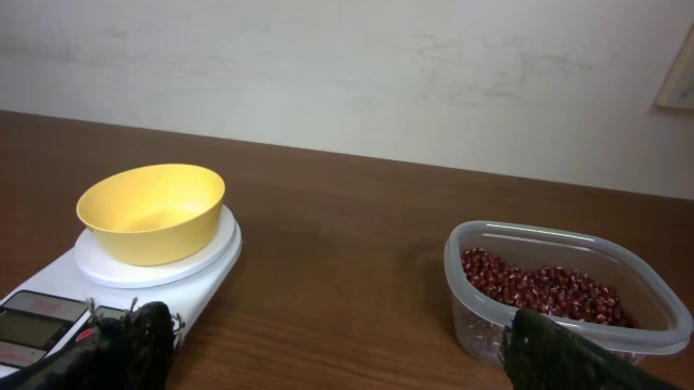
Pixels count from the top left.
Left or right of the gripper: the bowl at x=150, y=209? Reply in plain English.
Relative to the gripper, the bowl at x=150, y=209 is on the left.
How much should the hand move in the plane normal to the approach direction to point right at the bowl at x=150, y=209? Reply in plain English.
To line the gripper up with the bowl at x=150, y=209 in its own frame, it should move 0.201 meters to the left and 0.092 meters down.
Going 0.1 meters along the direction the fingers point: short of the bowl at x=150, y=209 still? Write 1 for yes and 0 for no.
1
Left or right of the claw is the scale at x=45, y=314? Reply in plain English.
The side of the gripper that the scale at x=45, y=314 is on is the left.
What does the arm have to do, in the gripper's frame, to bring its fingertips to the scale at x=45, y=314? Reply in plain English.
Measured from the fingertips in the gripper's frame, the scale at x=45, y=314 lies 0.234 meters to the left, 0.127 meters down and 0.135 meters forward.
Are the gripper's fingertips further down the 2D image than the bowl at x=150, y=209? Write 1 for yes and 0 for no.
1.
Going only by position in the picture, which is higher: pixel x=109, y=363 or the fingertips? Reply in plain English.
In the picture, the fingertips appear higher than pixel x=109, y=363.
